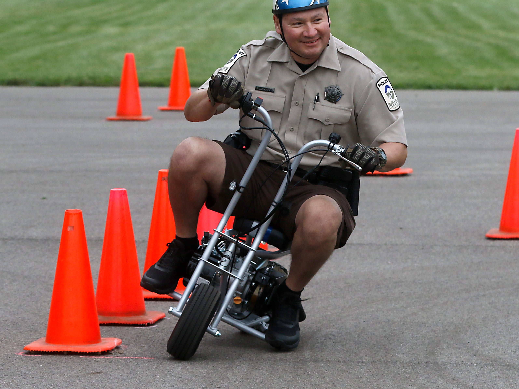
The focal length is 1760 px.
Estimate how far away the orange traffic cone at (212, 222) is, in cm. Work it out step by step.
Endpoints: (197, 222), (233, 222)
Actual span ≈ 20.7 cm
Span in the image = 233 - 197 = 36 px
Distance from the camera = focal length * actual span / span in the image = 1760 * 20.7 / 36 = 1012.0 cm
